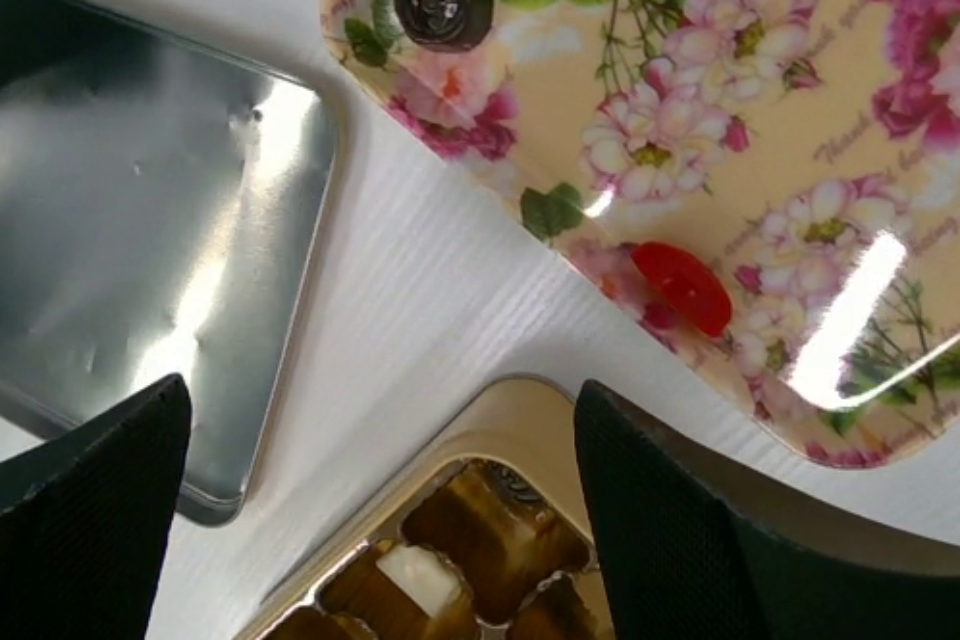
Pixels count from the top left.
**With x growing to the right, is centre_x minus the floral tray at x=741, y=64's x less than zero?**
yes

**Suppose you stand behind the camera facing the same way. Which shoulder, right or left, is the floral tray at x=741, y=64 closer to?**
right

